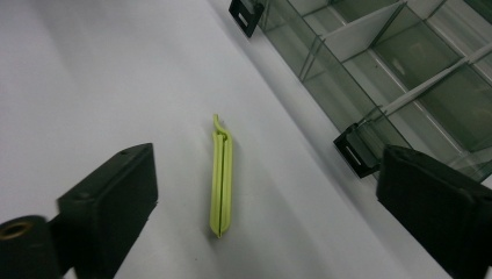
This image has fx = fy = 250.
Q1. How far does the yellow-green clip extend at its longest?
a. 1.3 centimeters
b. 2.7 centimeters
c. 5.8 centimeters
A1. c.

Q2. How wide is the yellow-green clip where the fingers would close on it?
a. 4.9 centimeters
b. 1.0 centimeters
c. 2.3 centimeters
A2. b.

